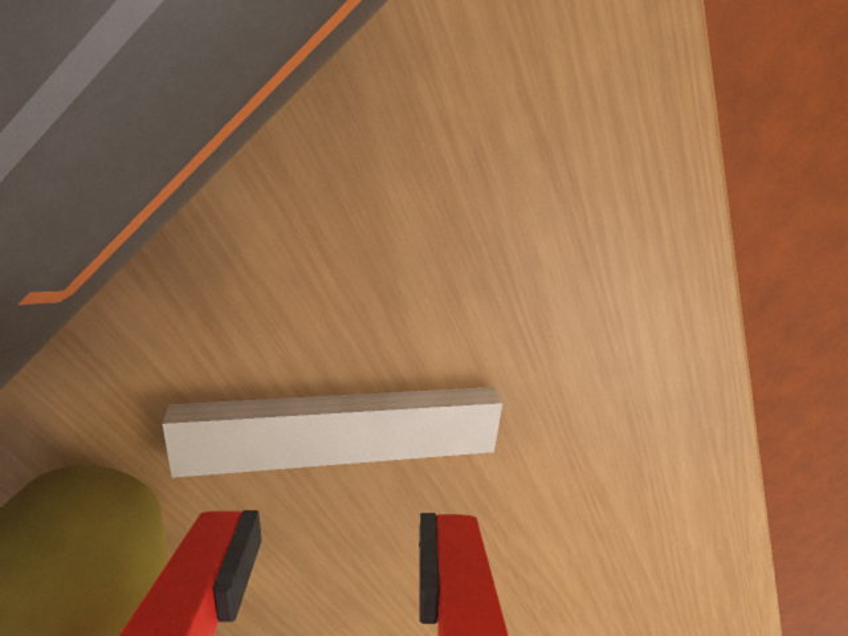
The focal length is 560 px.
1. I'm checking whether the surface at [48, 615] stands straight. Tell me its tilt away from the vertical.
5 degrees.
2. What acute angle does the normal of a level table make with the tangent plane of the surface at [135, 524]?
14 degrees.
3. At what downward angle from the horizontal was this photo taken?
59 degrees.
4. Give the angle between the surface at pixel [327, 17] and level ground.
59 degrees.
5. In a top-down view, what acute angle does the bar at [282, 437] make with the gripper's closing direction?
3 degrees.
